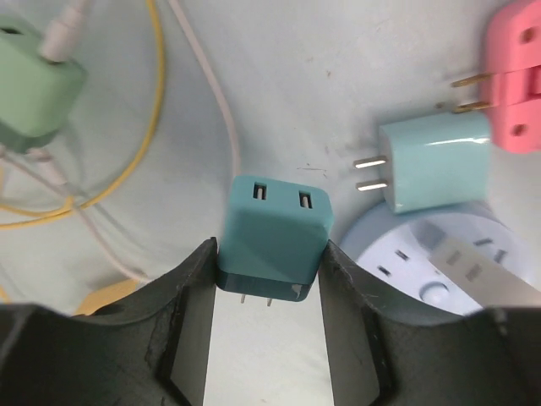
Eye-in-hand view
> How far is it from the surface at (365,151) over to the surface at (425,238)?
It comes to 5.3 cm.
> Of the two, the surface at (453,268) and the surface at (425,238), which one is farther back?
Farther: the surface at (425,238)
> Which of these is closer to the viewer: the surface at (196,62) or the surface at (422,284)?
Going with the surface at (196,62).
> The surface at (128,43) vs the surface at (365,151), which is nearer the lens?
Closer: the surface at (128,43)
